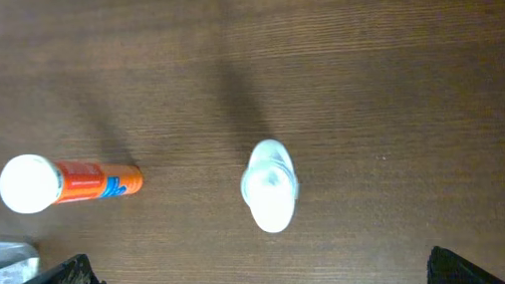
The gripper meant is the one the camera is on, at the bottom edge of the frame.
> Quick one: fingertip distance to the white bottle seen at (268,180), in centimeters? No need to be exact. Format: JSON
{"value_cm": 9}
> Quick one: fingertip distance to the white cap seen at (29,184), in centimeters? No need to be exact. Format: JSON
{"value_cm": 16}
